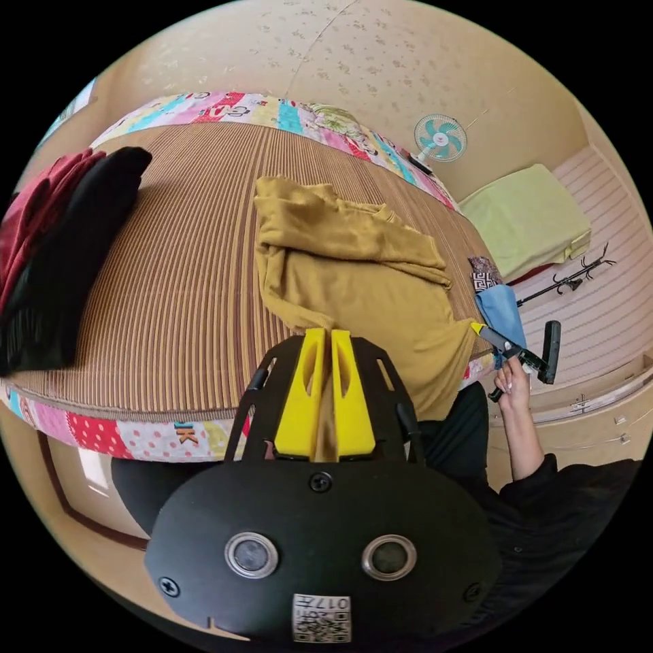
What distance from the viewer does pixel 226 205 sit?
0.983 ft

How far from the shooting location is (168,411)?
0.564 ft

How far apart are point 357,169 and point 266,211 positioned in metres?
0.58

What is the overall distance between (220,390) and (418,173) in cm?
164.2

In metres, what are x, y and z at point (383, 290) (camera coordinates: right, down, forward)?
(0.114, -0.090, 0.383)

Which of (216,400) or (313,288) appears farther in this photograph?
(313,288)

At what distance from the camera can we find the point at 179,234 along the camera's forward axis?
24.4 centimetres

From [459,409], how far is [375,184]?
2.803 ft

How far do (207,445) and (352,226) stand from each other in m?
0.48

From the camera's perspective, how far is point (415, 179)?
0.89m

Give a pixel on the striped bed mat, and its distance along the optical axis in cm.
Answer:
(183,272), 23.1 cm

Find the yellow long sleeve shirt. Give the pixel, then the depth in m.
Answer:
(360,286), 0.360 m

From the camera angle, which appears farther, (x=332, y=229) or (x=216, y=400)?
(x=332, y=229)

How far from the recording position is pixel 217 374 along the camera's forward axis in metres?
0.21

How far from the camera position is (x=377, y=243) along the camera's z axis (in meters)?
0.40

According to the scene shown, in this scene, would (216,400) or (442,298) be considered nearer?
(216,400)

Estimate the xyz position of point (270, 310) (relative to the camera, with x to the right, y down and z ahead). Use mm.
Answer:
(-82, -33, 262)

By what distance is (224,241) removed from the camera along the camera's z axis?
27.4cm

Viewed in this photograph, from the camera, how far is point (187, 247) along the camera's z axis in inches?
9.65
